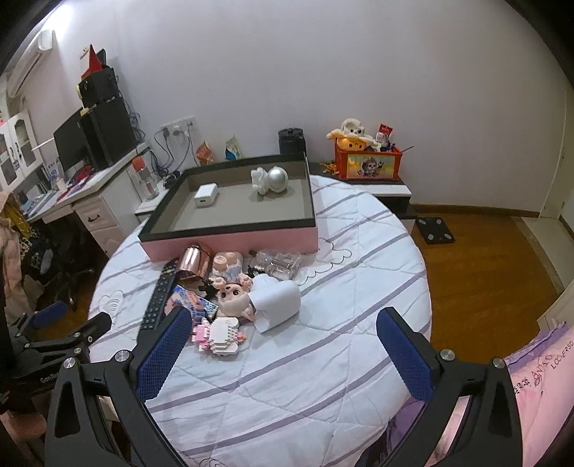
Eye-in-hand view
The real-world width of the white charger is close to 52 millimetres.
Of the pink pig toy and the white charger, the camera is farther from the white charger.
